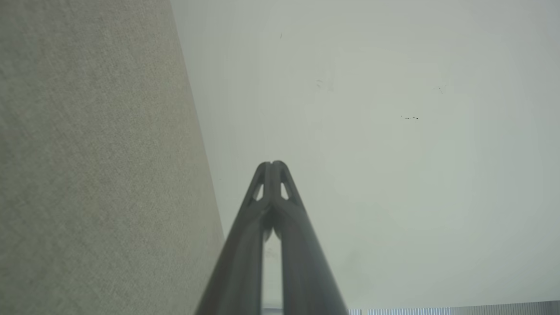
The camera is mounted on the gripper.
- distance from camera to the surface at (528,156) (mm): 709
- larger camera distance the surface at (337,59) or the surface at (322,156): surface at (322,156)
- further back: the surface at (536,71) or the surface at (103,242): surface at (536,71)
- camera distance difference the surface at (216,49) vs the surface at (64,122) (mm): 370
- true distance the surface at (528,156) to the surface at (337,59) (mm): 710
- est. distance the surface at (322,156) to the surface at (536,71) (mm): 580
